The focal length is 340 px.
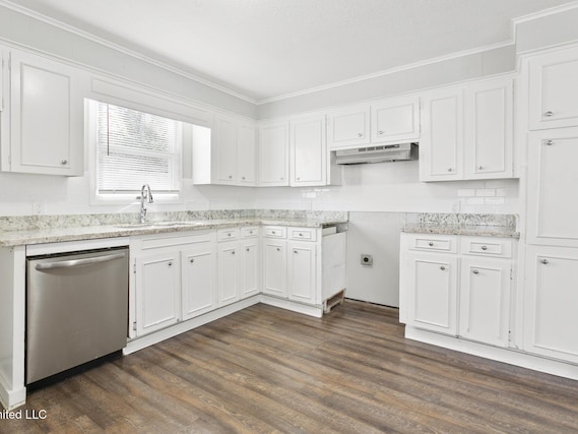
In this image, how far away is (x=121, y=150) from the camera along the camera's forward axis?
322 centimetres

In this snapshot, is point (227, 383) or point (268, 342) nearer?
point (227, 383)

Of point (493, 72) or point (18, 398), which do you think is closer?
point (18, 398)

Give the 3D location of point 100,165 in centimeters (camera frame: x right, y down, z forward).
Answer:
(-172, -47, 304)

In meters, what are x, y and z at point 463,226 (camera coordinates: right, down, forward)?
(1.66, 0.09, 3.26)

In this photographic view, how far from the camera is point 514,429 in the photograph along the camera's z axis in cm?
182

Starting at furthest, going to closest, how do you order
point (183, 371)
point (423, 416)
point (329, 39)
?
point (329, 39) > point (183, 371) > point (423, 416)

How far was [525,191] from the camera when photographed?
2.47m

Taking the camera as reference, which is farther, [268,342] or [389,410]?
[268,342]

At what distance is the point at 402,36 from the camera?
2.81 metres

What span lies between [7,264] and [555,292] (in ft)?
11.8

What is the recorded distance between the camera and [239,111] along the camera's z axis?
14.0ft

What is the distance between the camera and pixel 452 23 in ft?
8.63

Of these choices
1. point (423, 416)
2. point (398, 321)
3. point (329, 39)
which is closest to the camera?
point (423, 416)

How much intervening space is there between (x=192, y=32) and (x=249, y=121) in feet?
5.81

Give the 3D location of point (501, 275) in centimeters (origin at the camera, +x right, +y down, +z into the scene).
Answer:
(161, 45, 261)

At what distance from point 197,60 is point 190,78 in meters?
0.38

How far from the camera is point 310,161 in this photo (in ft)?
13.3

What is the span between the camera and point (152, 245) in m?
2.74

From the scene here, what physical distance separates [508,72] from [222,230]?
2921 mm

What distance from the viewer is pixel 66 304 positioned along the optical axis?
7.16 feet

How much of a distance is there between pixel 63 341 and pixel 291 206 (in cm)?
295

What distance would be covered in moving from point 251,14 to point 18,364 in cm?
276
